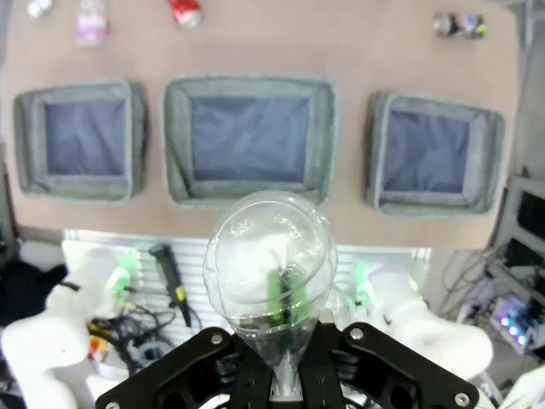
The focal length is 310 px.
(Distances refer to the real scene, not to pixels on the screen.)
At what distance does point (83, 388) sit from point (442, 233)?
1.23 meters

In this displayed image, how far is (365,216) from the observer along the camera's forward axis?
626mm

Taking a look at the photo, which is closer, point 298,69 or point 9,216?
point 298,69

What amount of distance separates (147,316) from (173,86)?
656 mm

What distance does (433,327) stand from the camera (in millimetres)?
577

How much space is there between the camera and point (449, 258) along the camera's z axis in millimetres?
1657

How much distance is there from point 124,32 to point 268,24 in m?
0.28

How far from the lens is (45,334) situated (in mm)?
423

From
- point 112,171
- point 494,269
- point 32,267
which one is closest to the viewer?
point 112,171

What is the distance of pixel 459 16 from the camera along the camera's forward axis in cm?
44.7

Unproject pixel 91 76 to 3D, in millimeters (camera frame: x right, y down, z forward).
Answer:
(-357, -268, 514)

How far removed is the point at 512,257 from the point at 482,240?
4.093 feet

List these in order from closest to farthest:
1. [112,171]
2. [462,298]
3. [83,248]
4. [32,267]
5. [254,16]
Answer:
[254,16] → [112,171] → [83,248] → [32,267] → [462,298]

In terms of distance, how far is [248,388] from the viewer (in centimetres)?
8.1

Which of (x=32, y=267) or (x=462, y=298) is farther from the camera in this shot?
(x=462, y=298)

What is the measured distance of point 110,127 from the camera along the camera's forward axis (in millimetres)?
546

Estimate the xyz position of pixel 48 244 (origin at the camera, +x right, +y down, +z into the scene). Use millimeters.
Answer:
(-1199, 180, 1394)

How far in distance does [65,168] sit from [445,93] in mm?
813

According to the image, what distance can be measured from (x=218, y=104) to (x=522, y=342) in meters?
2.33

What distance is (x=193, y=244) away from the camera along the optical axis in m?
0.79

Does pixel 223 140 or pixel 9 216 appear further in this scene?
pixel 9 216

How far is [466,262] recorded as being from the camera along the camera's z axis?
66.25 inches

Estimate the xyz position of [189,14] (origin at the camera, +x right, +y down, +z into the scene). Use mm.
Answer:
(-136, -330, 442)
